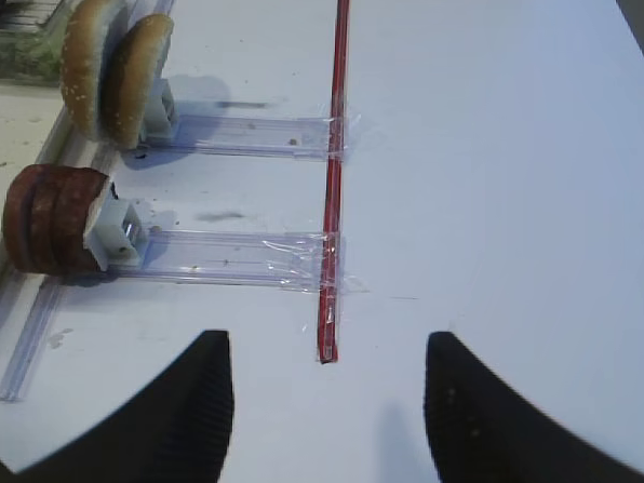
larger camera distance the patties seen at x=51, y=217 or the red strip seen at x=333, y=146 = The red strip
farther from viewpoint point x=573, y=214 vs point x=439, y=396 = Point x=573, y=214
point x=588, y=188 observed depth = 37.4 cm
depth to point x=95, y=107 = 31.6 cm
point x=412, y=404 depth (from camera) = 28.7 cm
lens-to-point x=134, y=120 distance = 33.3 cm
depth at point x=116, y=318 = 31.4 cm
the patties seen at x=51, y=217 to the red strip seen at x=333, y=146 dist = 19.7 cm
